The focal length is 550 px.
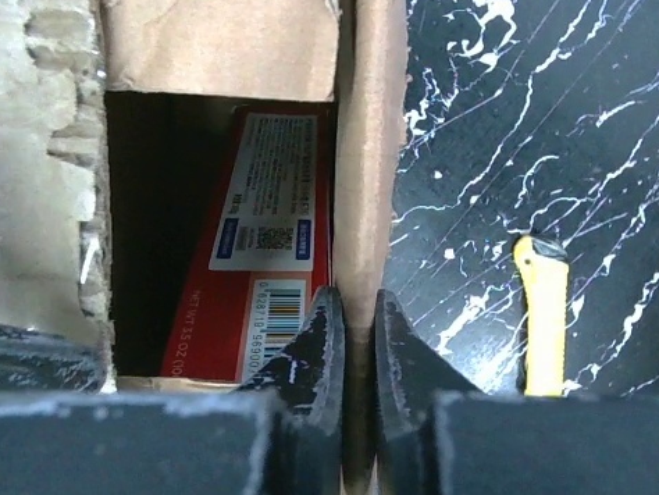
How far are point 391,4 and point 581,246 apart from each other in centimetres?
27.1

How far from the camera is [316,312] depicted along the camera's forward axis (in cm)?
12.3

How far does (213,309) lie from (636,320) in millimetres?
289

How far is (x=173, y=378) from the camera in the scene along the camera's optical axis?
0.149m

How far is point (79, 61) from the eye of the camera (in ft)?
0.336

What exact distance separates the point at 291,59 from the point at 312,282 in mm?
89

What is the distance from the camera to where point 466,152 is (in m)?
0.320

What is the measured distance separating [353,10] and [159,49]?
0.127ft

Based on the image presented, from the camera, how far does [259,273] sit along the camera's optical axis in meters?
0.184

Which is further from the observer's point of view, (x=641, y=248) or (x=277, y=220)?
(x=641, y=248)

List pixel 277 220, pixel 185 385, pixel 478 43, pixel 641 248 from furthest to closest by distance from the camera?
pixel 641 248 → pixel 478 43 → pixel 277 220 → pixel 185 385

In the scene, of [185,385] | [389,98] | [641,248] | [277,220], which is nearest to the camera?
[389,98]

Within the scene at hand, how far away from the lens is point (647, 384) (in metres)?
0.347

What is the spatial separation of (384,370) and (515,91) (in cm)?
27.1

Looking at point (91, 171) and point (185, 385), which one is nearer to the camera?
point (91, 171)

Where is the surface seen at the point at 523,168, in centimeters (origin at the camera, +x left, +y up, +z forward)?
(-11.8, 4.8, 32.2)

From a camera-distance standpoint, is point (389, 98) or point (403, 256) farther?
point (403, 256)

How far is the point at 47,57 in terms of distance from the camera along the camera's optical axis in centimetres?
10.2

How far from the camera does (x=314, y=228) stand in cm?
20.3

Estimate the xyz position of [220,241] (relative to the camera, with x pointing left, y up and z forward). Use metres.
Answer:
(0.038, 0.002, 0.196)

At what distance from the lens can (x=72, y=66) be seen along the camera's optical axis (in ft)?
0.336

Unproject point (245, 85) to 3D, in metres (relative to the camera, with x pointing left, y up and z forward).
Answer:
(0.016, 0.032, 0.107)

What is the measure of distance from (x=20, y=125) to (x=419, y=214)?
248 mm
